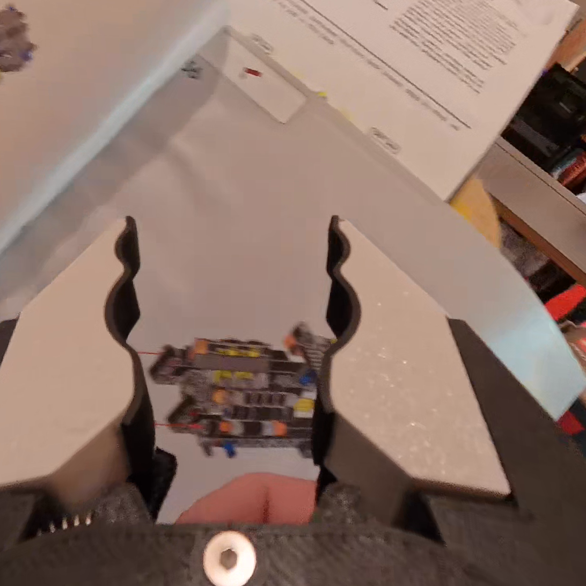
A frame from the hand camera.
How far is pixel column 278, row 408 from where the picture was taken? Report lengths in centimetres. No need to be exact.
18 centimetres.

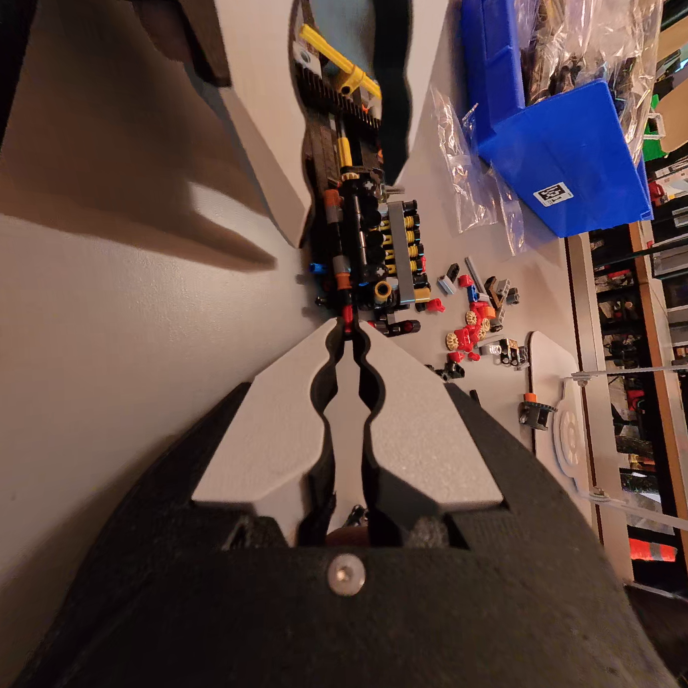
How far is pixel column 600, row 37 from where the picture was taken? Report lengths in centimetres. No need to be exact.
29 centimetres.

